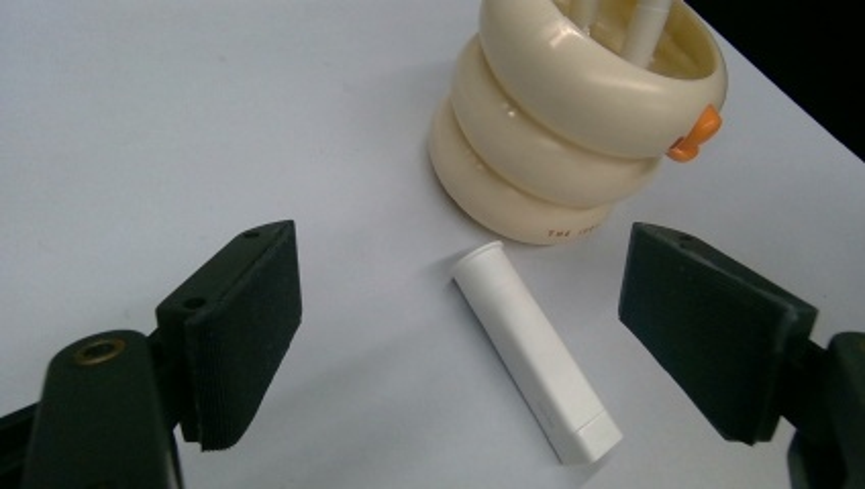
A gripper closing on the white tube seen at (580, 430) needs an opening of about 24 mm.
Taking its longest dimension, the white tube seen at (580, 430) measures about 86 mm.
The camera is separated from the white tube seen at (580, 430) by 157 mm.
